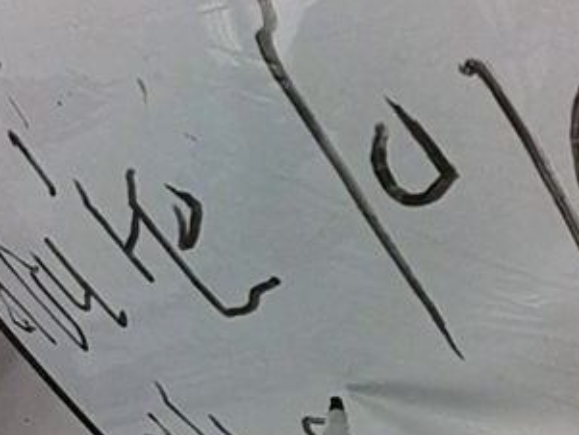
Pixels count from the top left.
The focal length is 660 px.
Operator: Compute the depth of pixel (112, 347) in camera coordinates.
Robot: Estimated at 187 millimeters.
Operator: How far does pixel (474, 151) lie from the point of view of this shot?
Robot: Roughly 92 millimeters from the viewpoint.
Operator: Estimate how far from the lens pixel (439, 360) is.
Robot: The depth is 122 millimeters.
